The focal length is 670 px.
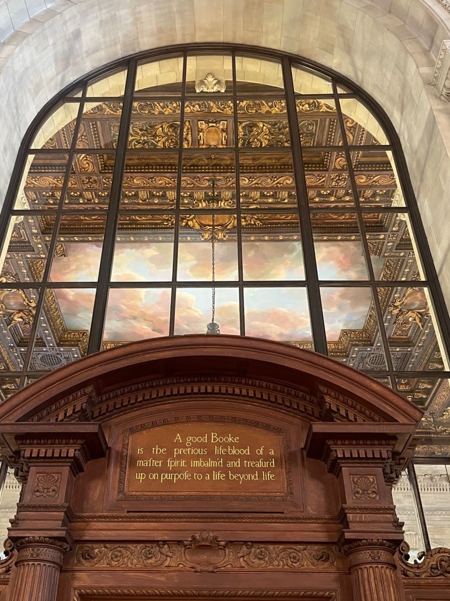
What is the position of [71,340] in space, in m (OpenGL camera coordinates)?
(-1.54, -0.40, -6.65)

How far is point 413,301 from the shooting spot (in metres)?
7.04

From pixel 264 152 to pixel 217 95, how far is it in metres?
1.52

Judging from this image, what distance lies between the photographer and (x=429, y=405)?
619 cm

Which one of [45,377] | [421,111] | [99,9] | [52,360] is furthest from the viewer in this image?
[99,9]

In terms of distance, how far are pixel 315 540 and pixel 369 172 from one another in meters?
4.99

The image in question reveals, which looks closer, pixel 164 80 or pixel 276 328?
pixel 276 328

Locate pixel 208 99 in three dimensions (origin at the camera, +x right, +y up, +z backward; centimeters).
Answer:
(-24, 281, -939)

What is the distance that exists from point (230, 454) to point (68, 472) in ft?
4.09

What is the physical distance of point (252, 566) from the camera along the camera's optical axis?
4.70m

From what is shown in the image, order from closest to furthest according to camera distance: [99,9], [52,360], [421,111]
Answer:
1. [52,360]
2. [421,111]
3. [99,9]

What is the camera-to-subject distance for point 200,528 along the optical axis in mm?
4828

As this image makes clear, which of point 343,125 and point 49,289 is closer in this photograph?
point 49,289

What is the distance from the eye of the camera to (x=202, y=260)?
7.31 meters

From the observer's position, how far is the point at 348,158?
843 cm

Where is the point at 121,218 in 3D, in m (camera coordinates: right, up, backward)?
(-1.21, 0.95, -7.76)

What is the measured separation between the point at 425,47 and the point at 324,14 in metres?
1.86

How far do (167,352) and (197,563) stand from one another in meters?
1.58

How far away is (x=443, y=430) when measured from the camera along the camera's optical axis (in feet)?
19.7

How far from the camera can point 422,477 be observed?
226 inches

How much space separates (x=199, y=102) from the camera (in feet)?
30.7

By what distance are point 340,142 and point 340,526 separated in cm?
529

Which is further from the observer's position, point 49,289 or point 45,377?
point 49,289
